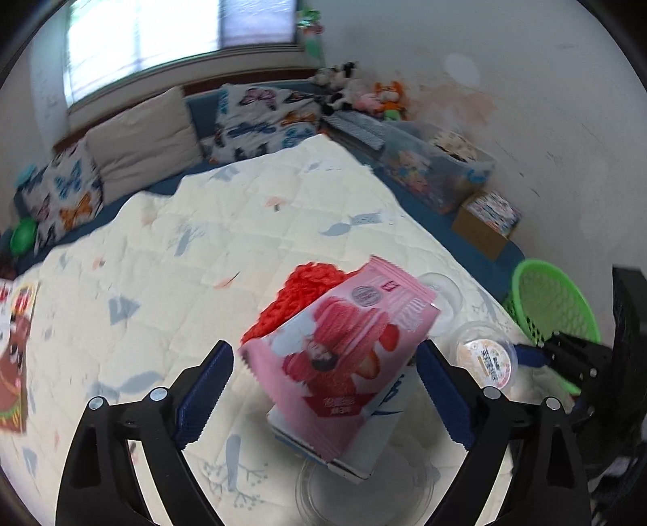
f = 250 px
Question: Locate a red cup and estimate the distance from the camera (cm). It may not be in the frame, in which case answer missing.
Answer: missing

Question: camera to the pink snack wrapper at 344,344 distance pls
Round it. It may not be in the frame, in which case answer missing.
Answer: 12 centimeters

